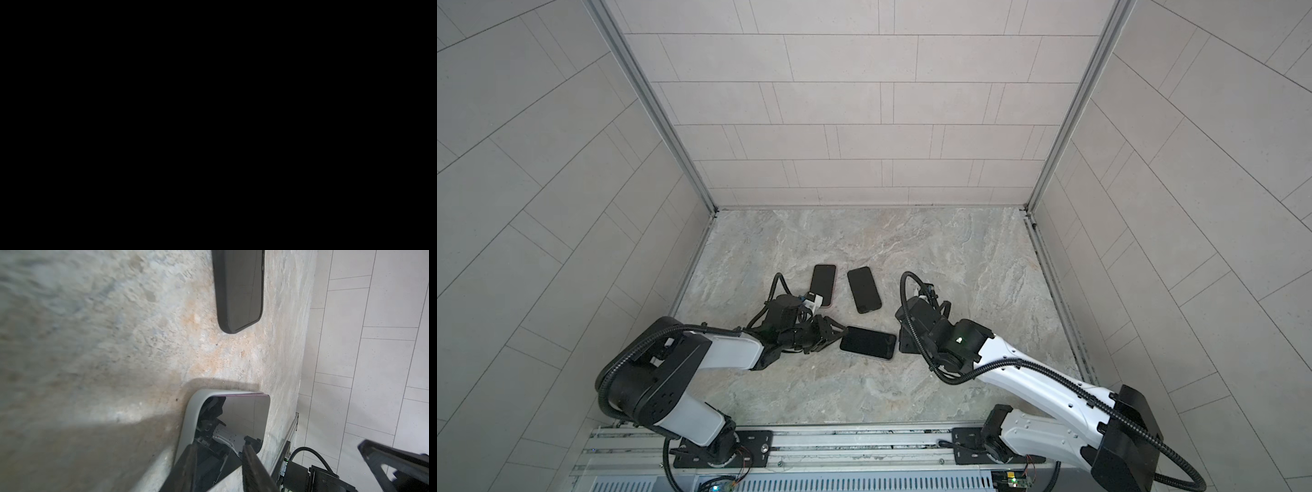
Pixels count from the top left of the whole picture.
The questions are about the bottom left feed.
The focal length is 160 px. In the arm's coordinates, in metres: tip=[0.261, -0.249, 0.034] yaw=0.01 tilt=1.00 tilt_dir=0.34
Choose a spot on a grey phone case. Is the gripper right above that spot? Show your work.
Grey phone case: pixel (191, 420)
Spot straight below the gripper: (197, 442)
Gap right in the picture ≈ -0.002 m
Gap up in the picture ≈ 0.014 m
Picture right, in the arm's axes = (cos(yaw), sin(yaw)) = (cos(0.01), sin(0.01)) = (1.000, 0.010)
Picture up, in the arm's axes = (-sin(yaw), cos(yaw)) = (-0.010, 1.000)
Move = gap right * picture right + gap up * picture up = -0.002 * (1.000, 0.010) + 0.014 * (-0.010, 1.000) = (-0.002, 0.014) m
Target = tip + move = (0.261, -0.249) + (-0.002, 0.014) = (0.259, -0.235) m
Length of the move = sqrt((-0.002)^2 + 0.014^2) = 0.014 m
Lined up (within 0.02 m)? 0.014 < 0.02, so yes
